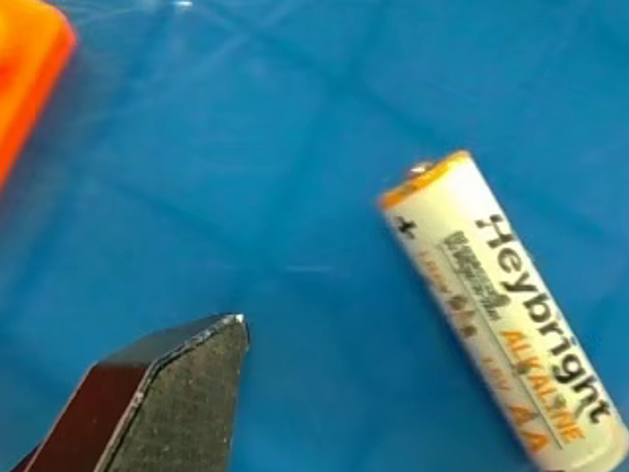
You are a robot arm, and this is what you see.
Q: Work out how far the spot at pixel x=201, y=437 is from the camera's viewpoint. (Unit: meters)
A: 0.085
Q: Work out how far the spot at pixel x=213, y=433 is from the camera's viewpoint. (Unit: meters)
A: 0.089
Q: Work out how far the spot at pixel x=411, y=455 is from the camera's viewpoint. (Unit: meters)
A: 0.125
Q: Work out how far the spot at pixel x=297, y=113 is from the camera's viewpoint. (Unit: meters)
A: 0.122
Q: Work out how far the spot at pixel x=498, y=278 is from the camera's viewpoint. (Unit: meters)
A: 0.115
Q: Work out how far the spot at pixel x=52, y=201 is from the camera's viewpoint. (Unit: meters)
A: 0.116
